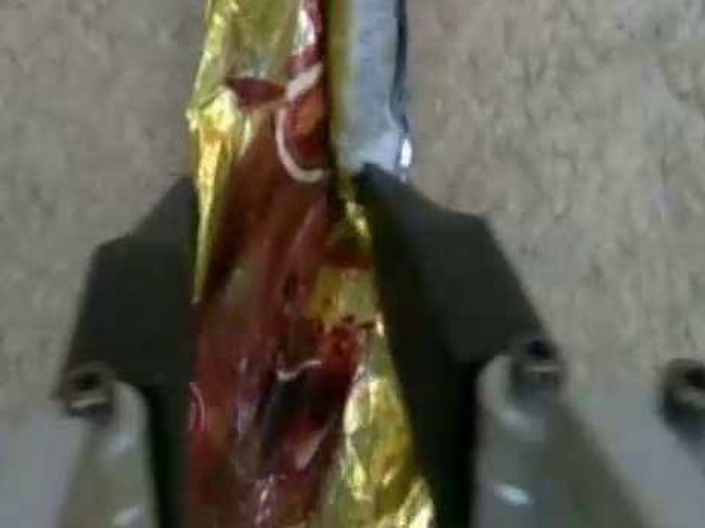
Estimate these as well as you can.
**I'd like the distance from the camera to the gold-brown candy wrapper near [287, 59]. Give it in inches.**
4.9

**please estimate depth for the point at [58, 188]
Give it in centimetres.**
13.6

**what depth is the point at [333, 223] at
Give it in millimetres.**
127

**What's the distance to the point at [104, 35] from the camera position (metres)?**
0.139

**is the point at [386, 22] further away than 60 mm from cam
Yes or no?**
Yes

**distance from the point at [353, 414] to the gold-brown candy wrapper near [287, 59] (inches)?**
1.8

